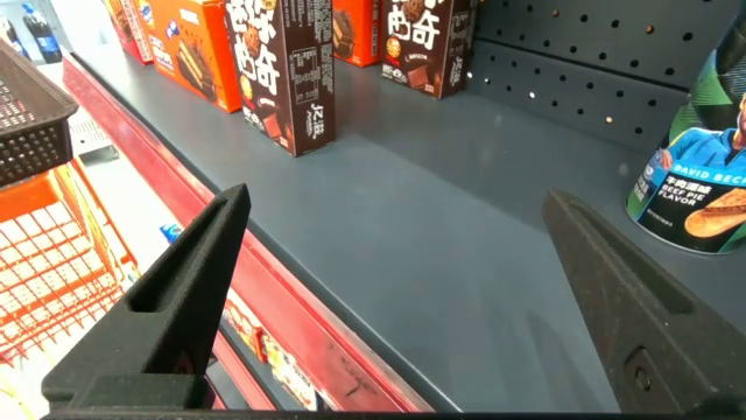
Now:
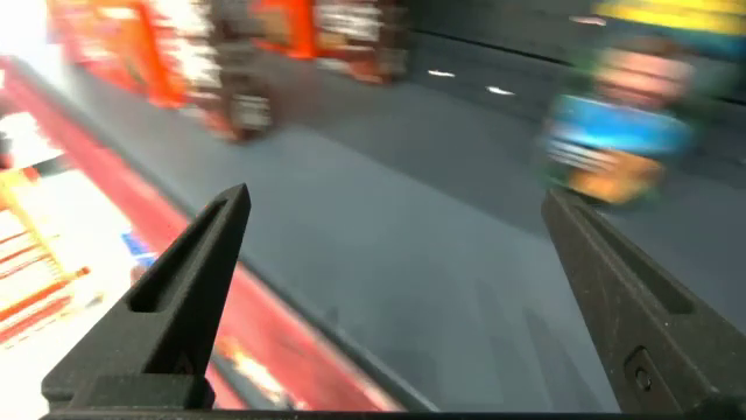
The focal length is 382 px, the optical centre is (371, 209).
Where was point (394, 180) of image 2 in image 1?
[457, 196]
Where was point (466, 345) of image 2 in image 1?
[547, 390]
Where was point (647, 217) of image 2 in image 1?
[740, 256]
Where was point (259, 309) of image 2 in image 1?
[318, 329]
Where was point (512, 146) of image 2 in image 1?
[581, 165]
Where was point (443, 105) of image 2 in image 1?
[503, 116]
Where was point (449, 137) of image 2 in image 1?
[512, 151]
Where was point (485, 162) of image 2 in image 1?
[553, 182]
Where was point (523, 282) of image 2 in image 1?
hidden
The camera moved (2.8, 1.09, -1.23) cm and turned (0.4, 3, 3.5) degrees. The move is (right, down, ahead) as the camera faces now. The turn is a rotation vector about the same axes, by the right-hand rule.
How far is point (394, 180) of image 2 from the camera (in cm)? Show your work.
Match in image 1: (457, 196)
Lens distortion: small
Without the rotation = (457, 196) rotated by (-0.4, -3, -3.5) degrees = (435, 194)
Disparity in x = 435 − 394 = 41 px
Pixels from centre = 435 − 371 = 64 px
Depth = (focal length × move right − pixels from centre × move ahead) ÷ disparity = (382 × 2.8 − 64 × (-1.23)) ÷ 41 = (1069.6 − (-78.72)) ÷ 41 = 1148.32 ÷ 41 = 28.0 cm
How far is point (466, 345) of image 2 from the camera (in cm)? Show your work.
Match in image 1: (547, 390)
Lens distortion: small
Without the rotation = (547, 390) rotated by (-0.4, -3, -3.5) degrees = (534, 379)
Disparity in x = 534 − 466 = 68 px
Pixels from centre = 534 − 371 = 163 px
Depth = (focal length × move right − pixels from centre × move ahead) ÷ disparity = (382 × 2.8 − 163 × (-1.23)) ÷ 68 = (1069.6 − (-200.49)) ÷ 68 = 1270.09 ÷ 68 = 18.7 cm
